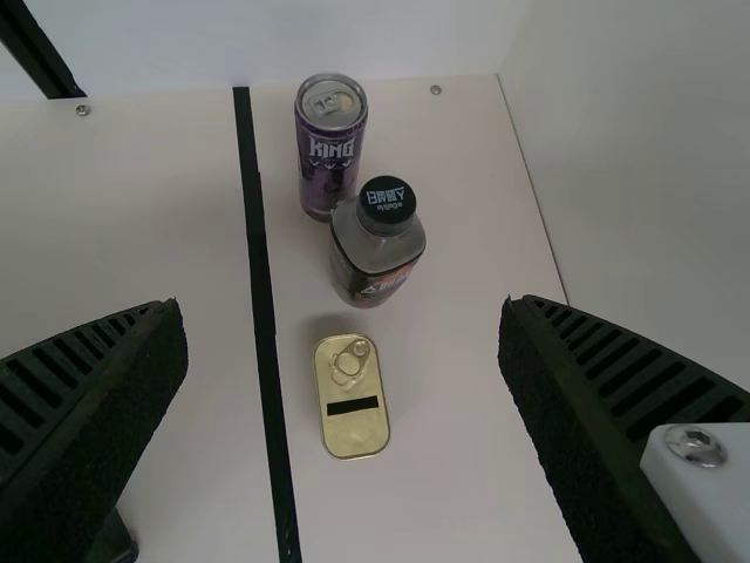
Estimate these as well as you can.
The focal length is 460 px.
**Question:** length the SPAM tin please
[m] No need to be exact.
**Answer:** 0.10

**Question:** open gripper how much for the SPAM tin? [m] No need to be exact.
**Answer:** 0.05

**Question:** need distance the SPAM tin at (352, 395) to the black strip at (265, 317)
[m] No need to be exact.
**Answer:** 0.12

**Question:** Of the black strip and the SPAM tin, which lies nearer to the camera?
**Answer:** SPAM tin

